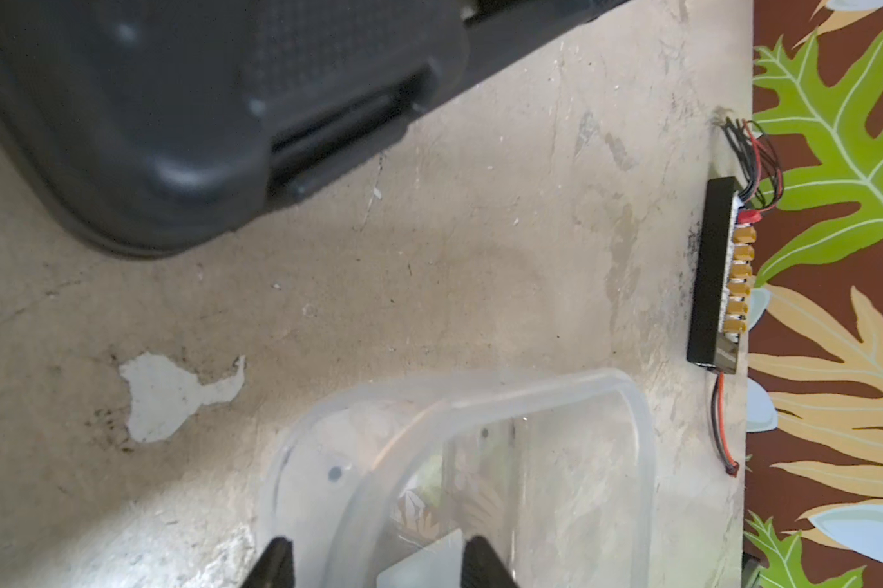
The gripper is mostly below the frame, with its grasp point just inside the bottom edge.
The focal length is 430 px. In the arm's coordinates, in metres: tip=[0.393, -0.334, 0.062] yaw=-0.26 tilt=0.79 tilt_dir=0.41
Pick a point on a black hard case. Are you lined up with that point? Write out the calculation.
Black hard case: at (104, 74)
Where the gripper would land, going straight down: (289, 494)
Error right in the image: about -0.053 m
Error up in the image: about 0.076 m
Image right, in the arm's axes = (cos(yaw), sin(yaw)) = (cos(-0.26), sin(-0.26)) = (0.966, -0.257)
Image up, in the arm's axes = (-sin(yaw), cos(yaw)) = (0.257, 0.966)
Move = error right * image right + error up * image up = -0.053 * (0.966, -0.257) + 0.076 * (0.257, 0.966) = (-0.032, 0.087) m
New position = tip + move = (0.393, -0.334) + (-0.032, 0.087) = (0.361, -0.247) m
Length of the move = sqrt((-0.032)^2 + 0.087^2) = 0.093 m
Lined up (within 0.02 m)? 0.093 >= 0.02, so no
